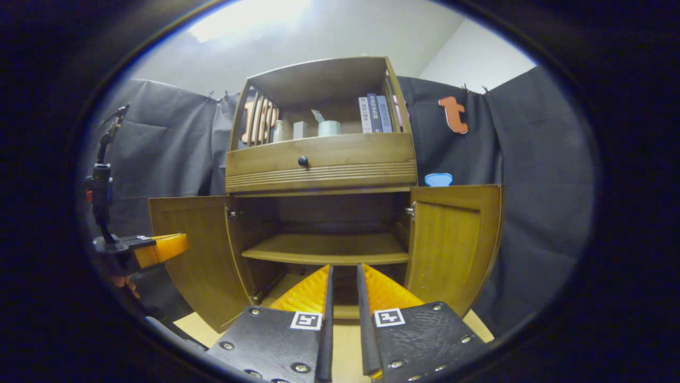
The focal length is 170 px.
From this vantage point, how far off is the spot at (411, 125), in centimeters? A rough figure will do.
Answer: 83 cm
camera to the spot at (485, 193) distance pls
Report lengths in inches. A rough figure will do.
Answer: 6 in
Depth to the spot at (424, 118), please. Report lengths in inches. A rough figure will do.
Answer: 32 in
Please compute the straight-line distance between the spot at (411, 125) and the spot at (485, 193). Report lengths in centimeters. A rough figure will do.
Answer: 85 cm
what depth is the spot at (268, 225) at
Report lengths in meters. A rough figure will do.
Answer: 0.65 m
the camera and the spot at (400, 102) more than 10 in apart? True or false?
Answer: True
